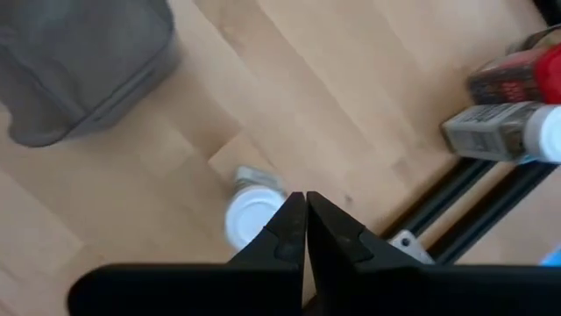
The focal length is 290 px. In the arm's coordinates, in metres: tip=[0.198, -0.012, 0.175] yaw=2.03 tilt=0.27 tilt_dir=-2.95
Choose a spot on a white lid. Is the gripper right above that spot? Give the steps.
White lid: pixel (258, 201)
Where the gripper would land: (275, 158)
Offset right in the picture ≈ -0.019 m
Offset up in the picture ≈ -0.018 m
Picture right, in the arm's axes = (cos(yaw), sin(yaw)) = (cos(2.03), sin(2.03)) = (-0.443, 0.896)
Picture up, in the arm's axes = (-sin(yaw), cos(yaw)) = (-0.896, -0.443)
Move = offset right × picture right + offset up × picture up = -0.019 × (-0.443, 0.896) + (-0.018) × (-0.896, -0.443) = (0.025, -0.009) m
Target = tip + move = (0.198, -0.012) + (0.025, -0.009) = (0.223, -0.021) m
Length of the move = √(0.025² + (-0.009)²) = 0.027 m
Lined up (within 0.02 m)? 0.027 ≥ 0.02, so no
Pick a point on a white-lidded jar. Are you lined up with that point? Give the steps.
White-lidded jar: pixel (509, 132)
Where the gripper would land: (275, 158)
Offset right in the picture ≈ 0.189 m
Offset up in the picture ≈ 0.029 m
Picture right, in the arm's axes = (cos(yaw), sin(yaw)) = (cos(2.03), sin(2.03)) = (-0.443, 0.896)
Picture up, in the arm's axes = (-sin(yaw), cos(yaw)) = (-0.896, -0.443)
Move = offset right × picture right + offset up × picture up = 0.189 × (-0.443, 0.896) + 0.029 × (-0.896, -0.443) = (-0.110, 0.156) m
Target = tip + move = (0.198, -0.012) + (-0.110, 0.156) = (0.088, 0.144) m
Length of the move = √((-0.110)² + 0.156²) = 0.191 m
Lined up (within 0.02 m)? 0.191 ≥ 0.02, so no
